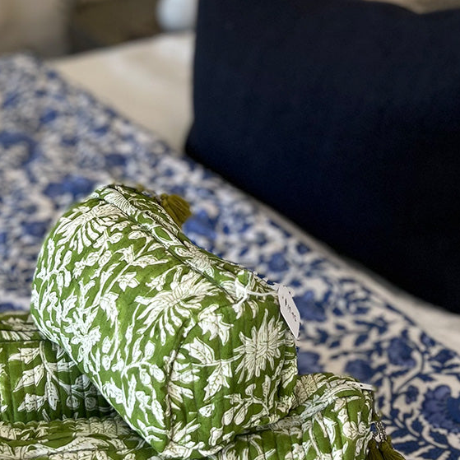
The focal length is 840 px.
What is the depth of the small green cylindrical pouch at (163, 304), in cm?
61.4
